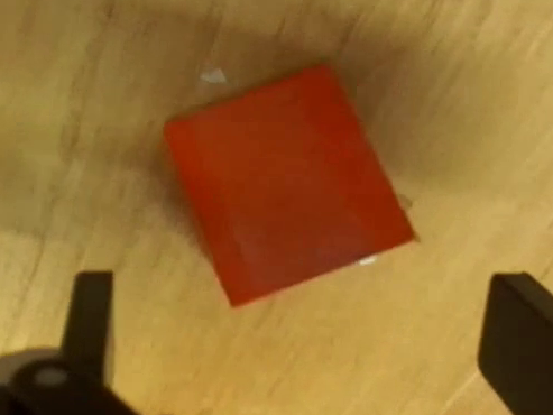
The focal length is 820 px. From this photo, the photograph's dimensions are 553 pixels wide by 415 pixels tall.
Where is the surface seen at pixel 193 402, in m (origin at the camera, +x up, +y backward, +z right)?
(-0.058, -0.241, -0.025)

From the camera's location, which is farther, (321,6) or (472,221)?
(472,221)

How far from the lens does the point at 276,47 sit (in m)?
0.183

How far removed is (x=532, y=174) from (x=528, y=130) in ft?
0.048

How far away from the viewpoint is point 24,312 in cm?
20.3

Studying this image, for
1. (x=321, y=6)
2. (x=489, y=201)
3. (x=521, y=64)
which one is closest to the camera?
(x=321, y=6)

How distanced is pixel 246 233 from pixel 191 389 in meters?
0.081

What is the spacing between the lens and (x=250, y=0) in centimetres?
17.5

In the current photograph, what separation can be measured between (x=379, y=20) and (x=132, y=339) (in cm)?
10.3

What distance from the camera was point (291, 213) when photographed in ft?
0.578

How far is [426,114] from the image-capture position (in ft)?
0.678

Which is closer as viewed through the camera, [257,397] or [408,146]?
[408,146]

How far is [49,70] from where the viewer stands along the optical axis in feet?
0.554

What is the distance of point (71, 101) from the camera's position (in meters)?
0.174

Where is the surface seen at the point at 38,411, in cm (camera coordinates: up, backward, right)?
(-2.7, -10.6, -3.2)

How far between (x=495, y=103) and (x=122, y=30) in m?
0.095

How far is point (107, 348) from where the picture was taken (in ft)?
0.436

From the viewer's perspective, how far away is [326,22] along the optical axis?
18.4cm

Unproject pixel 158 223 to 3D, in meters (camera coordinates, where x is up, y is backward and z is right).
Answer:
(-0.004, -0.200, -0.029)

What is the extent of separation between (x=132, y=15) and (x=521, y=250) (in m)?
0.135

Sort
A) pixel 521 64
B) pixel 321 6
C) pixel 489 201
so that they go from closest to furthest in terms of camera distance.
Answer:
1. pixel 321 6
2. pixel 521 64
3. pixel 489 201

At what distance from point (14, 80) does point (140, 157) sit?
3.5 centimetres

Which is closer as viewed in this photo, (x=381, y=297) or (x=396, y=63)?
(x=396, y=63)
